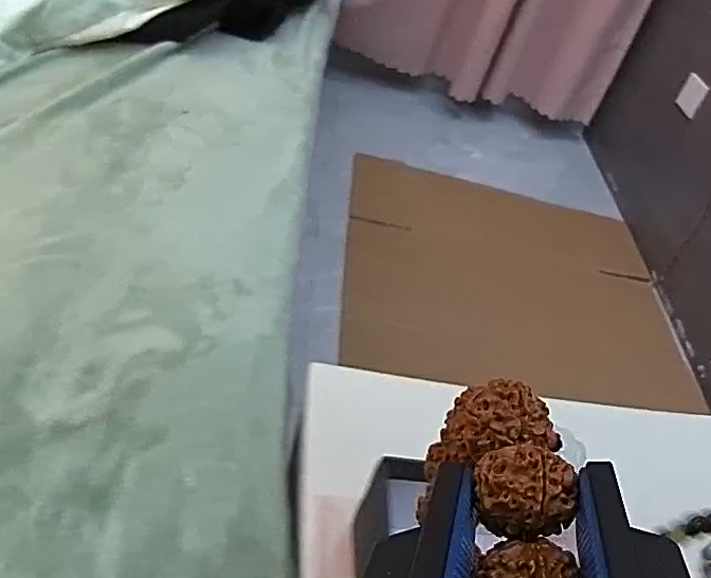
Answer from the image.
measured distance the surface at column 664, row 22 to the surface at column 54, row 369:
1.65 m.
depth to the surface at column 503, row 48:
1.58 m.
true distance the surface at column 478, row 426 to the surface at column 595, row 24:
1.66 m.
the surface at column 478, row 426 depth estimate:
0.12 m.
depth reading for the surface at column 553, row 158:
1.67 m.
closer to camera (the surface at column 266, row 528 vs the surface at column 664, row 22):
The surface at column 266, row 528.
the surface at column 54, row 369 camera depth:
0.32 m.
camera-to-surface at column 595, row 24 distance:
1.51 m.
